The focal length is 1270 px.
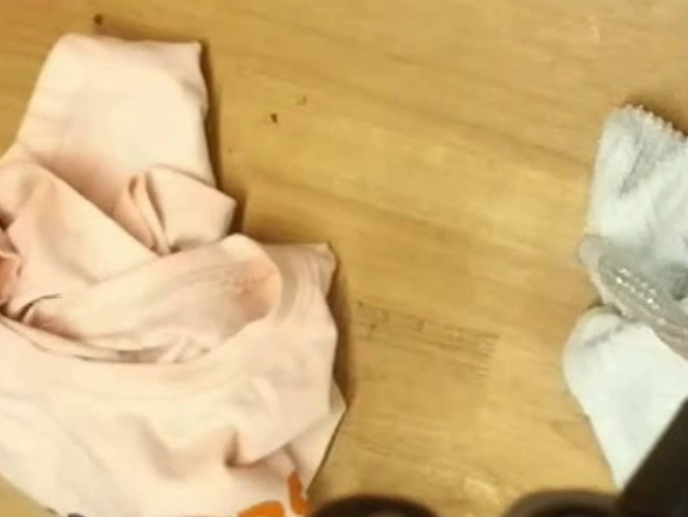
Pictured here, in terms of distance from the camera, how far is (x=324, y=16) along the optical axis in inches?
21.92

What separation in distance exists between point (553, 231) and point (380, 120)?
9.0 cm

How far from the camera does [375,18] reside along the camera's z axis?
54.8cm

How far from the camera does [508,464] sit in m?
0.589

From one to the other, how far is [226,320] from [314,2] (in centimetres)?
14.3

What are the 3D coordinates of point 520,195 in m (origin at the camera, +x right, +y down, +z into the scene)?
(0.077, -0.027, 0.546)

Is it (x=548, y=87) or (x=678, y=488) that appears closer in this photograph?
(x=678, y=488)

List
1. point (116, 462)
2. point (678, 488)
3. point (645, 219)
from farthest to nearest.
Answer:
point (116, 462), point (645, 219), point (678, 488)

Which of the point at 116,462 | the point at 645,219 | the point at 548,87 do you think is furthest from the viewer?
the point at 116,462

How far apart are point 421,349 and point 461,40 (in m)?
0.144

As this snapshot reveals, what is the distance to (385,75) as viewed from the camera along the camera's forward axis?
55.4cm

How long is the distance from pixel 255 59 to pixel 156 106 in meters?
0.048

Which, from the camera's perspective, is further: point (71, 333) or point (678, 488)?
point (71, 333)

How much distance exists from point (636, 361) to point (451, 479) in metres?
0.131

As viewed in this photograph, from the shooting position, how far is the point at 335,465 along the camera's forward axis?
62.6 centimetres

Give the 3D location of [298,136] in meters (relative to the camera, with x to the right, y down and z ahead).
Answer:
(-0.019, -0.055, 0.578)

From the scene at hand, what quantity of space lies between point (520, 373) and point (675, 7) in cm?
17.8

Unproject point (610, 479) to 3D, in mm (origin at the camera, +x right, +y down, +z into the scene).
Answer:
(122, 101, 568)

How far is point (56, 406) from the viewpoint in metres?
0.597

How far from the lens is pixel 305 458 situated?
0.616 m

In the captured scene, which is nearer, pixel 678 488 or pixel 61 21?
pixel 678 488

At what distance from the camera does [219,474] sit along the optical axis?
58.1 centimetres

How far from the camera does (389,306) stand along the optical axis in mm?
587
